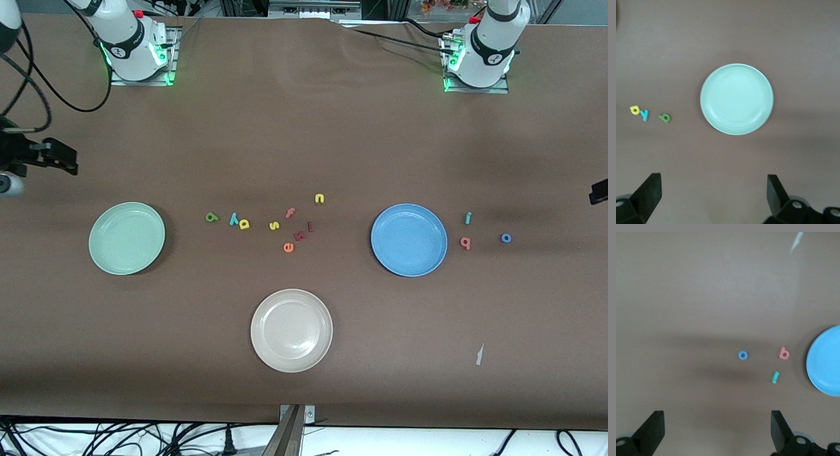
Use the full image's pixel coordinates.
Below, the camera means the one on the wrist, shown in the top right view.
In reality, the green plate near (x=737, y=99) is twenty centimetres wide.
